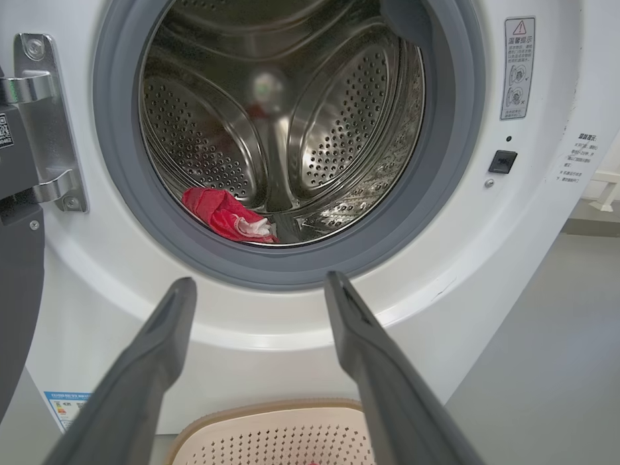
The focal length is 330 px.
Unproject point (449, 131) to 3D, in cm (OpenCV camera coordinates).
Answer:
(12.1, -8.9, 29.6)

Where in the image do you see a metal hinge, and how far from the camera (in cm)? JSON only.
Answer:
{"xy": [38, 127], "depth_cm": 20.5}

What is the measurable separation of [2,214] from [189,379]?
279 mm

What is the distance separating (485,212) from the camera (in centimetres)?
34.9

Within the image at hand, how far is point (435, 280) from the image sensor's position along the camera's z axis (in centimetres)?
38.0

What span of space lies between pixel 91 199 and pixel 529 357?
86.2cm

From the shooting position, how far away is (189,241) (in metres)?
0.30

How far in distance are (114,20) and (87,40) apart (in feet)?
0.08

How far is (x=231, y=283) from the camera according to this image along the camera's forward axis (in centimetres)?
33.7

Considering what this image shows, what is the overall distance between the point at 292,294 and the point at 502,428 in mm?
487

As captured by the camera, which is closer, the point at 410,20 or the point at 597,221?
the point at 410,20

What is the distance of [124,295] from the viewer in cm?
30.4

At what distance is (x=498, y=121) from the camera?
298 mm

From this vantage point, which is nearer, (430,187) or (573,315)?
(430,187)

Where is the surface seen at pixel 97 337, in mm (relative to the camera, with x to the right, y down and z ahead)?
(-224, 112, 314)

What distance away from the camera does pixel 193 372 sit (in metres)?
0.37

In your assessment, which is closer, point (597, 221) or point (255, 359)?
point (255, 359)

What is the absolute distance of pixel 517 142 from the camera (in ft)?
1.03
